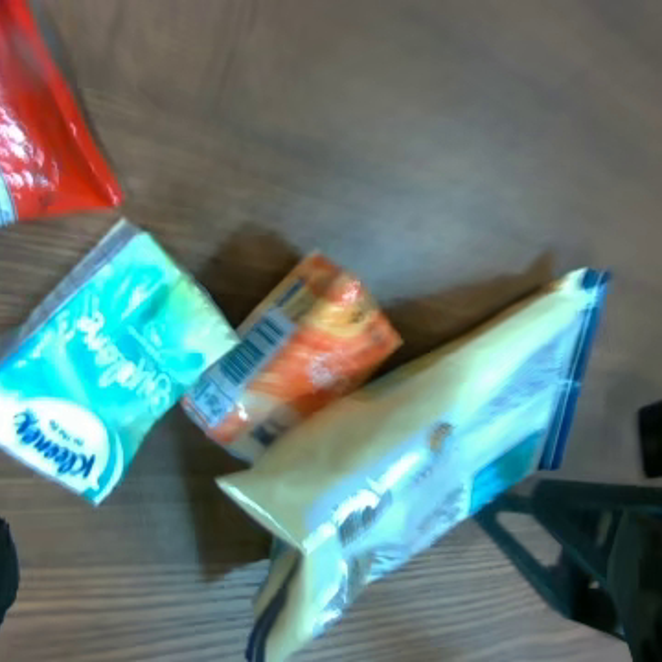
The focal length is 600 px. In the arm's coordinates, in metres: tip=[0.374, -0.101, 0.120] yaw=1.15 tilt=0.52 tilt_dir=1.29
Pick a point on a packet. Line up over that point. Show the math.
Packet: at (125, 331)
Spot straight below the gripper: (138, 329)
Offset right in the image ≈ -0.004 m
Offset up in the image ≈ 0.001 m
Image right, in the arm's axes = (cos(yaw), sin(yaw)) = (cos(1.15), sin(1.15)) = (0.408, 0.913)
Image up, in the arm's axes = (-sin(yaw), cos(yaw)) = (-0.913, 0.408)
Move = offset right · image right + offset up · image up = -0.004 · (0.408, 0.913) + 0.001 · (-0.913, 0.408) = (-0.003, -0.003) m
Goal = tip + move = (0.374, -0.101) + (-0.003, -0.003) = (0.371, -0.104) m
Distance to move = √((-0.003)² + (-0.003)²) = 0.004 m
Lined up before the move (within 0.02 m)? 0.004 < 0.02, so yes
